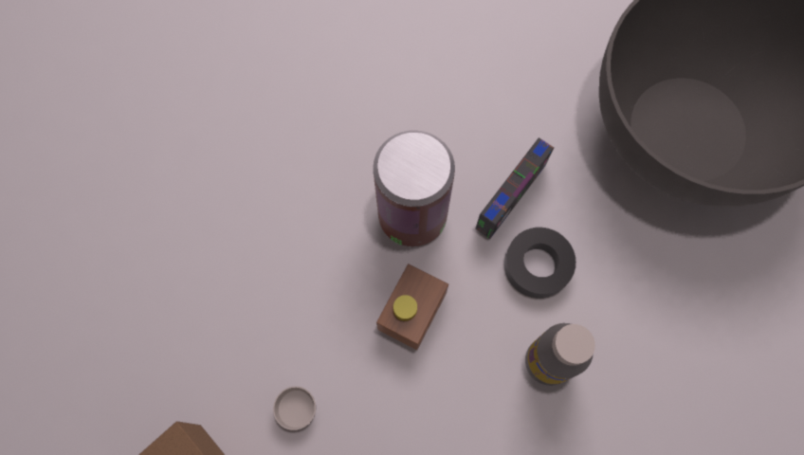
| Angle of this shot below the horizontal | 72 degrees |
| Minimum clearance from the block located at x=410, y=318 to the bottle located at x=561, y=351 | 8.8 centimetres |
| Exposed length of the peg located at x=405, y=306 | 1.2 centimetres |
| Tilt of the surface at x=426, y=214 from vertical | 0 degrees |
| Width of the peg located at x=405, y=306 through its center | 2.0 centimetres |
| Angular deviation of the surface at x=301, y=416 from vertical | 90 degrees |
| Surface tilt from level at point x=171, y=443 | 0 degrees |
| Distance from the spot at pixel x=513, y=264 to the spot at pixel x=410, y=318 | 11.1 centimetres |
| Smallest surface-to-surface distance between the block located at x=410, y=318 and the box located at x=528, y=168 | 6.7 centimetres |
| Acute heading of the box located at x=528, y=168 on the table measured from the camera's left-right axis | 53 degrees |
